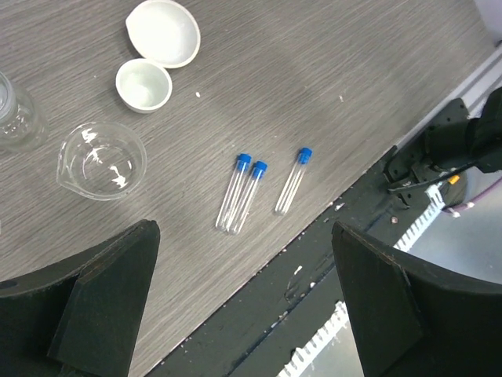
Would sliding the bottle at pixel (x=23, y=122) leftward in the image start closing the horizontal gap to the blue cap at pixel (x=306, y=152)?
no

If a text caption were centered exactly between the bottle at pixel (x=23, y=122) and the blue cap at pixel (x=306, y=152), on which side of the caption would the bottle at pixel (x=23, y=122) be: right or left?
left

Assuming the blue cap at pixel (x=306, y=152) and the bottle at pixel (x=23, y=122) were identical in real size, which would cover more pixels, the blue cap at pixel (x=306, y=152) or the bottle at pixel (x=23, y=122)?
the bottle

